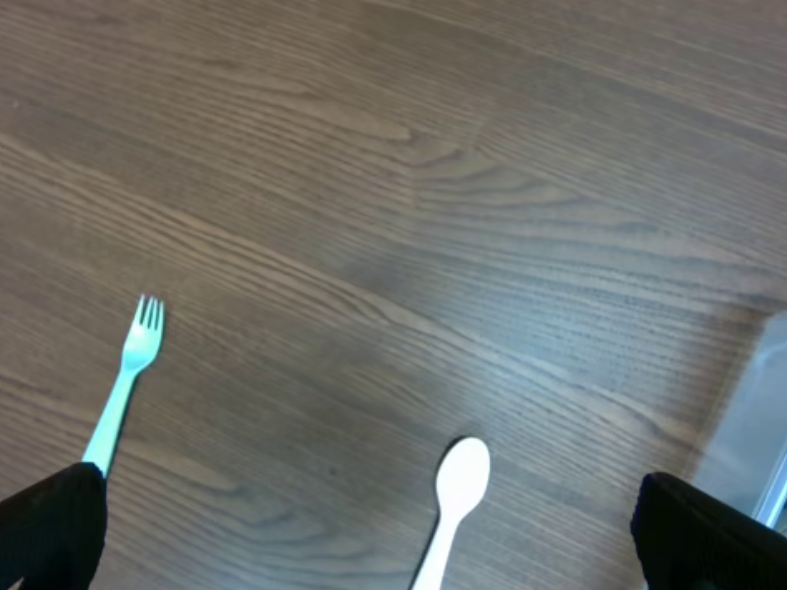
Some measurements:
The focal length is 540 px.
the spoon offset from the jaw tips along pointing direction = 20.4 centimetres.
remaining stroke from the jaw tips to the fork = 27.1 centimetres.
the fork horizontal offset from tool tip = Left 16.6 centimetres.
